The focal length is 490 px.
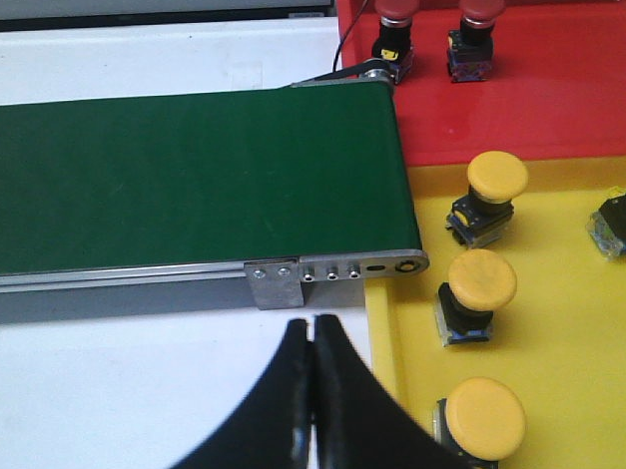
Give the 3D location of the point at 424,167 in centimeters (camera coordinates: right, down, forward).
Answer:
(8.7, -5.3, 38.2)

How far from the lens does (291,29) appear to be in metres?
0.525

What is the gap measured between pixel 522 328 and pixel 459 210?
3.59 inches

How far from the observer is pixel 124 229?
0.315m

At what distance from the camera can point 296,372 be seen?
0.089 meters

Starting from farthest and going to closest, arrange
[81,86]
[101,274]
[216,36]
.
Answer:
[216,36]
[81,86]
[101,274]

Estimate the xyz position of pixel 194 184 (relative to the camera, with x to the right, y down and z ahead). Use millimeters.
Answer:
(-80, -34, 332)

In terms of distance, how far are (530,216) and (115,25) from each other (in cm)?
47.0

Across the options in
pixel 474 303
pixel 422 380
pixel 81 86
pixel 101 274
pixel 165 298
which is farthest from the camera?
pixel 81 86

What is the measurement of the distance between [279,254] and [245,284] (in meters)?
0.072

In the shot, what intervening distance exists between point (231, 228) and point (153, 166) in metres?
0.078

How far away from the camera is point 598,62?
0.475 metres

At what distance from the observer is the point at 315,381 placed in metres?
0.093

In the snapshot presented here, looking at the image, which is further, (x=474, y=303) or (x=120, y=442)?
(x=120, y=442)

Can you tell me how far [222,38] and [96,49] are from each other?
133 mm

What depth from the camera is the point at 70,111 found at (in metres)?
0.370

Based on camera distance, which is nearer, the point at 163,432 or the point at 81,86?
the point at 163,432

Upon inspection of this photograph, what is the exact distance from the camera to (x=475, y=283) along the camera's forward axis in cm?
27.9

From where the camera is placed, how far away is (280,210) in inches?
12.55

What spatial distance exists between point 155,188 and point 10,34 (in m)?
0.359

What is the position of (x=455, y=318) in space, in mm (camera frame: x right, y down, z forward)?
(90, 53, 312)

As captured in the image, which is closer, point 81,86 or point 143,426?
point 143,426

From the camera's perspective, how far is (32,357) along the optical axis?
1.141ft
